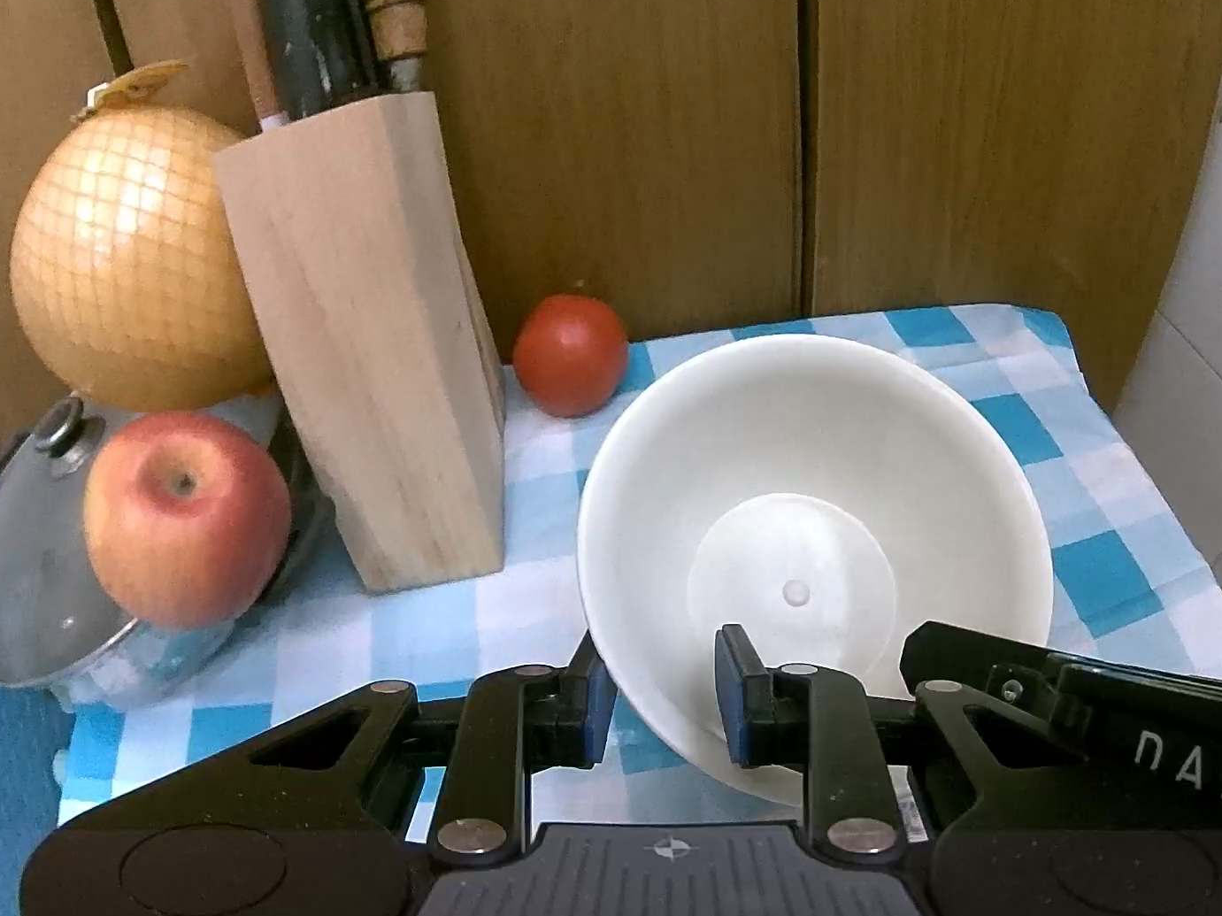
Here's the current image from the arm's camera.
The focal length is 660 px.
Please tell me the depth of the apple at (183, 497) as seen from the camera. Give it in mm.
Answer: around 174 millimeters
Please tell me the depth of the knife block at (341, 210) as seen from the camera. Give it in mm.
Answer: around 200 millimeters
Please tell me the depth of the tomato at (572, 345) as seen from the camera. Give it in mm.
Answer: around 343 millimeters
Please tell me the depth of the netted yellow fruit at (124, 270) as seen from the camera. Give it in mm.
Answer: around 181 millimeters
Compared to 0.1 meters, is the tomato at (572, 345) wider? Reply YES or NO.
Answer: NO
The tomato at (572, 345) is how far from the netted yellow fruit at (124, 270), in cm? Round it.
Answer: around 23 centimeters
